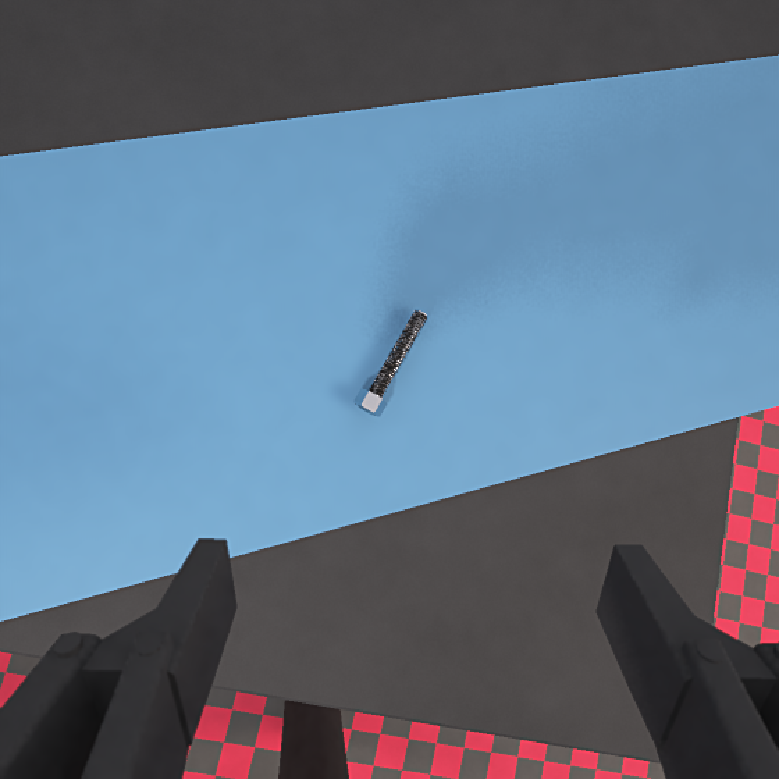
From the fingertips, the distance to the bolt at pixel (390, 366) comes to 12.8 cm.
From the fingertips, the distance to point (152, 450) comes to 15.4 cm.
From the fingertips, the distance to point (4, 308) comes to 22.0 cm.
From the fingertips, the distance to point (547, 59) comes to 29.1 cm.
